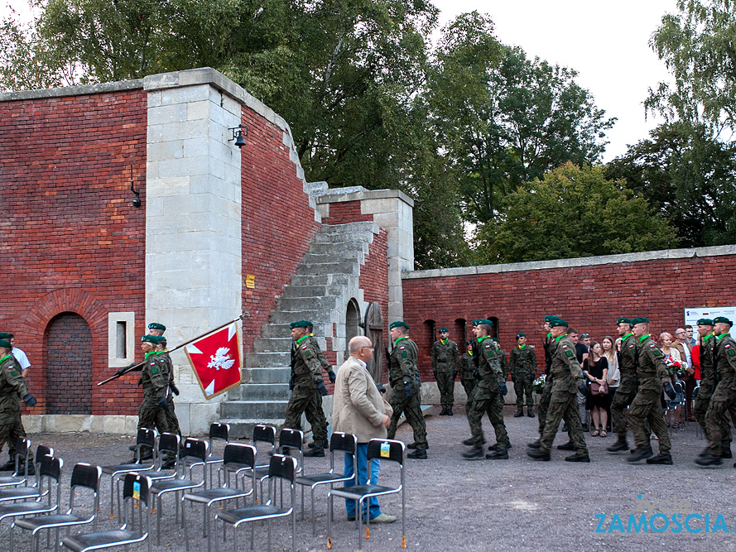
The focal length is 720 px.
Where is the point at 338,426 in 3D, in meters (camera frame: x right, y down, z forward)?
(-0.27, 1.39, 6.66)

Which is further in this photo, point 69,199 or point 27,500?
point 69,199

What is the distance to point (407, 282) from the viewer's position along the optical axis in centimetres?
1899

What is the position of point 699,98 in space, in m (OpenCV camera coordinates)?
(12.83, -6.89, 28.08)

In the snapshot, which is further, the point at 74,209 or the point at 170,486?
the point at 74,209

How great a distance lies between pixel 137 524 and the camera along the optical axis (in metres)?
6.67

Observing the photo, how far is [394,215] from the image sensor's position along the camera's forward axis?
738 inches

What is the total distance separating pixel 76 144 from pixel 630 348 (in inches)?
390

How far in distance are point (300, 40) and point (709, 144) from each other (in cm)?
1681

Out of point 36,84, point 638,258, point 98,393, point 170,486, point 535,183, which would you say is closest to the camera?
point 170,486

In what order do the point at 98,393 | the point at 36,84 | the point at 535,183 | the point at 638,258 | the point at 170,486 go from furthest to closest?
the point at 535,183 > the point at 36,84 > the point at 638,258 > the point at 98,393 > the point at 170,486

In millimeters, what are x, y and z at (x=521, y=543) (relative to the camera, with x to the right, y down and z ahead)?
(1231, 2150, 5815)

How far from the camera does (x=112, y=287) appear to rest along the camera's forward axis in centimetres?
1262

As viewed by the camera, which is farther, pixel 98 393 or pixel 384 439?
pixel 98 393

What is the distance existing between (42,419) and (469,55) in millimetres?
19884

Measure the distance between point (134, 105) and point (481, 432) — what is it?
8.17m

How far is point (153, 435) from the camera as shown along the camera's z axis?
7.38m

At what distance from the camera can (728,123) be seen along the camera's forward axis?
2905 cm

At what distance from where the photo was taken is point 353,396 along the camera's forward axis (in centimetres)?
649

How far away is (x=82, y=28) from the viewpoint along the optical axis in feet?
77.1

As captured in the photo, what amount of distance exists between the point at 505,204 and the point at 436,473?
2843cm

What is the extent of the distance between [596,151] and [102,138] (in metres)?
35.5

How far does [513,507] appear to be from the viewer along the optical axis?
23.0 ft
